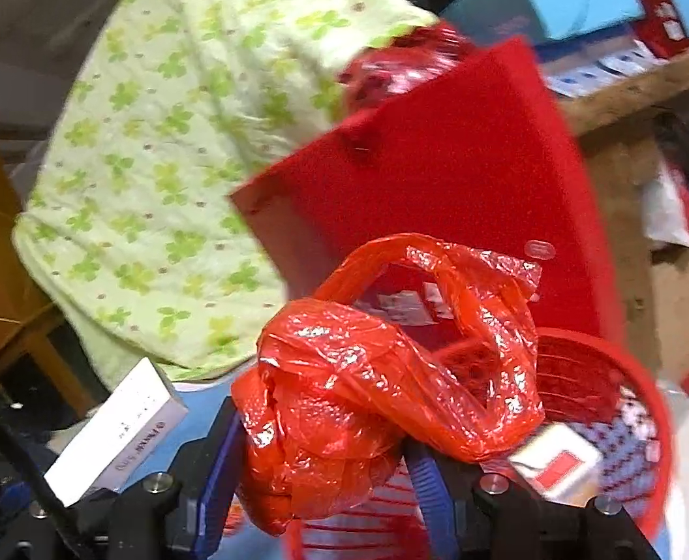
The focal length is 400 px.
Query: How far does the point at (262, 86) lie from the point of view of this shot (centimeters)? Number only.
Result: 77.2
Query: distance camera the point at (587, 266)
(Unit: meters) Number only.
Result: 0.244
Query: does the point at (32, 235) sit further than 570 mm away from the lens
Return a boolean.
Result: True
